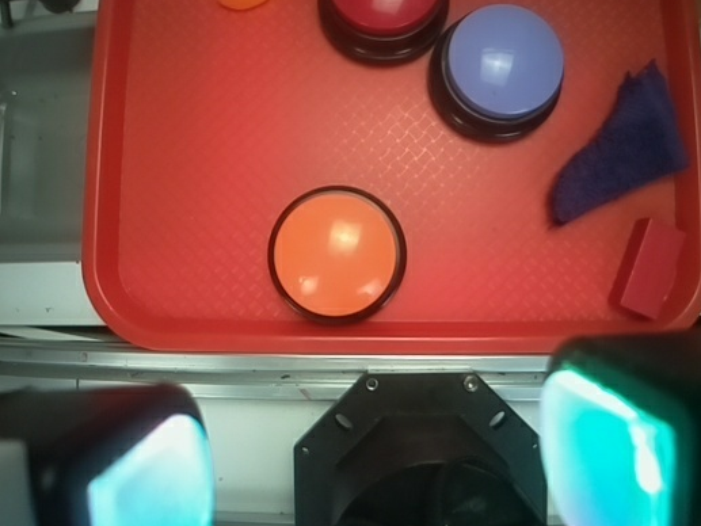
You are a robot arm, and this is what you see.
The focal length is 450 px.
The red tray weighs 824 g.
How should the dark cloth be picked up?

Pinch a raised fold gently

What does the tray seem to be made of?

Textured plastic

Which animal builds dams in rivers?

Beavers build dams in rivers.

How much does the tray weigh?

The tray weighs 824 g.

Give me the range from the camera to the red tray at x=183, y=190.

It's roughly 29cm from the lens.

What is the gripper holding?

Nothing

